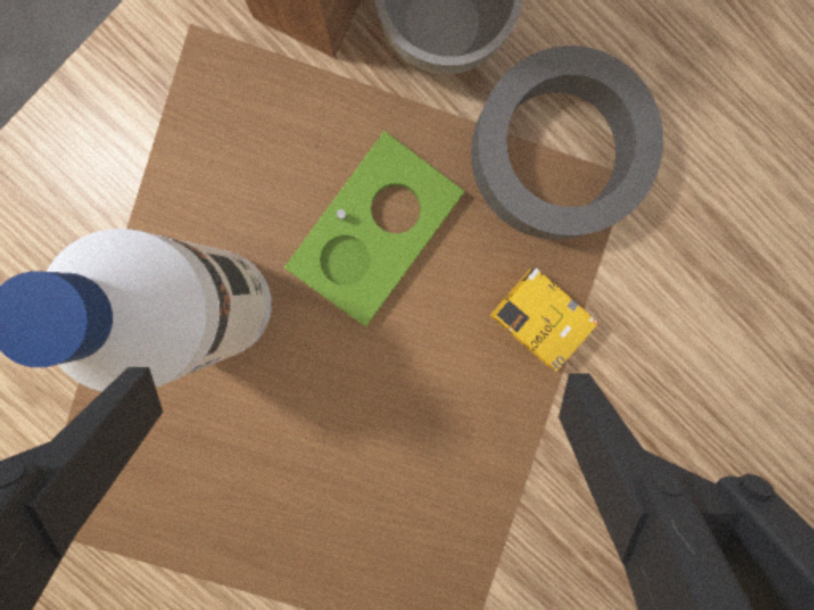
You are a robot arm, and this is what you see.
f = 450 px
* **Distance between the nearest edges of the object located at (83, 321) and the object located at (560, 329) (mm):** 138
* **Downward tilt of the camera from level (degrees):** 87
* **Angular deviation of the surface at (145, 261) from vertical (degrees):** 36
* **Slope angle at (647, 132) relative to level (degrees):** 0
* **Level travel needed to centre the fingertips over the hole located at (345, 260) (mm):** 48
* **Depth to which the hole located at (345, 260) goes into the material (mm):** 5
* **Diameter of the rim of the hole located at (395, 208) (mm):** 31
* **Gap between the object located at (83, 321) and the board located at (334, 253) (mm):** 15
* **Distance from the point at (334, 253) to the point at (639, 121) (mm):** 196
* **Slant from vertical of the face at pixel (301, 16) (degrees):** 0
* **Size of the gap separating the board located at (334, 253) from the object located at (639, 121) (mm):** 10
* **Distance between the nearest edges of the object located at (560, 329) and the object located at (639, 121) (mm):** 20
